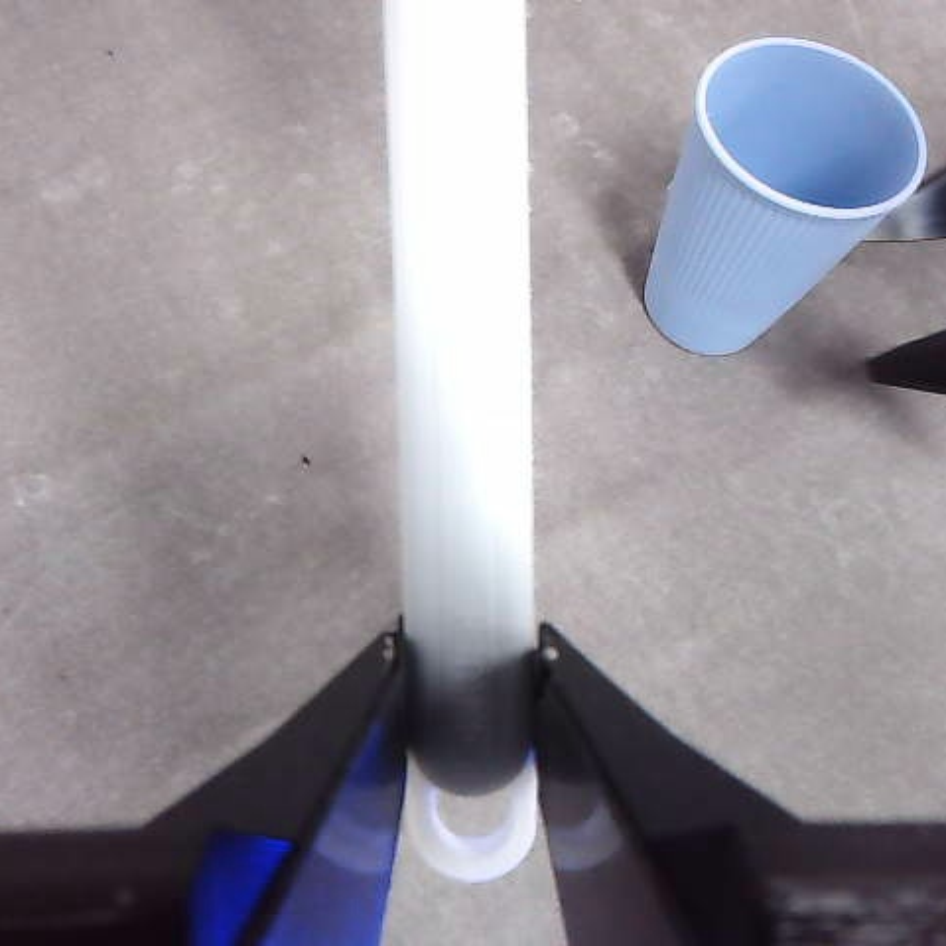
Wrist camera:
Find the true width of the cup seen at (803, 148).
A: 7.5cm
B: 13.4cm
A
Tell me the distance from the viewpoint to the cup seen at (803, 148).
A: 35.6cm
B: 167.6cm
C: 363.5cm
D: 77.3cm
A
